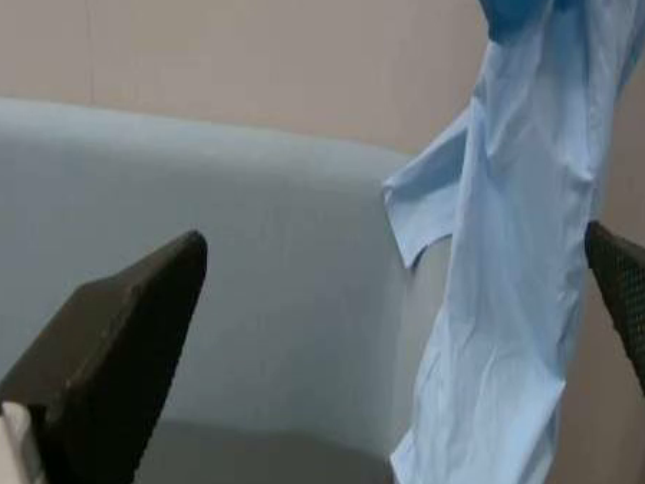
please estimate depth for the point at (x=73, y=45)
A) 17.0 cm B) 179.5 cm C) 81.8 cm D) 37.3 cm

C) 81.8 cm

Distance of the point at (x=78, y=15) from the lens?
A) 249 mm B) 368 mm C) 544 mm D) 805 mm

D) 805 mm

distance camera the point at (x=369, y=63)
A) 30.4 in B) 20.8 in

A) 30.4 in

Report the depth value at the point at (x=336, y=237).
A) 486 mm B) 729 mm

B) 729 mm

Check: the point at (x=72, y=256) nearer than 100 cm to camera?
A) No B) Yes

B) Yes

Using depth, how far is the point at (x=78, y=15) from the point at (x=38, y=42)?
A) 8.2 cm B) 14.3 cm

A) 8.2 cm

